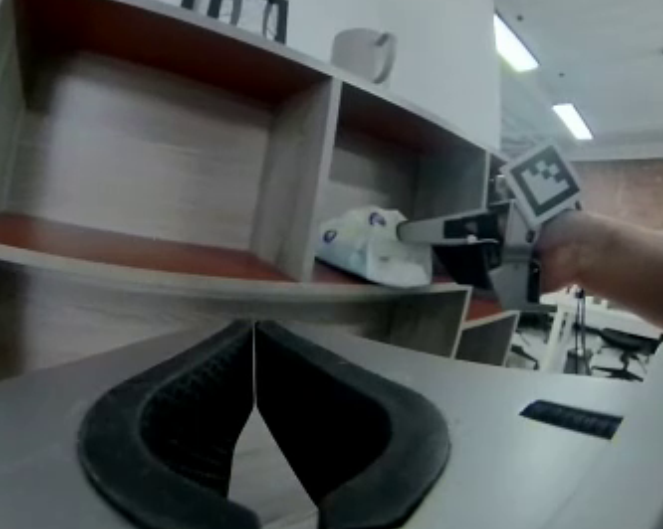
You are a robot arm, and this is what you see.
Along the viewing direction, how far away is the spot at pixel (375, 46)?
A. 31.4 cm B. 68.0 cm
A
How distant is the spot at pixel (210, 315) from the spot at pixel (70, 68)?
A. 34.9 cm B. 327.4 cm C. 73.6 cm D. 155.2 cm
A
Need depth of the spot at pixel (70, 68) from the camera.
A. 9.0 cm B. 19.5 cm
B
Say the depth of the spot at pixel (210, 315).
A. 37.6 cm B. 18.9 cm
A
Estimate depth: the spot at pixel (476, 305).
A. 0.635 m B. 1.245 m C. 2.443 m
A
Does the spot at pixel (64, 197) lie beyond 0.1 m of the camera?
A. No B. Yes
B
